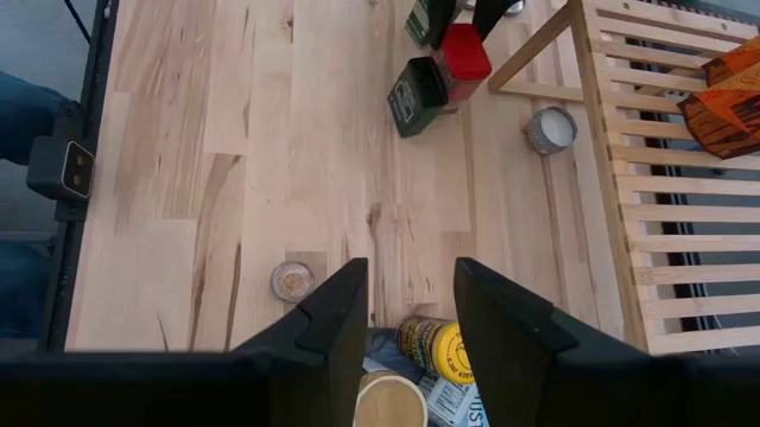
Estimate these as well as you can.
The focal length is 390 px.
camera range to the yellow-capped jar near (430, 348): 32.6 cm.
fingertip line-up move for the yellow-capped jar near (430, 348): Right by 3.4 cm, down by 16.5 cm.
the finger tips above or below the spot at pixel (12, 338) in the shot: Above.
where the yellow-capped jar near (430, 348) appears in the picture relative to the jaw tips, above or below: Below.
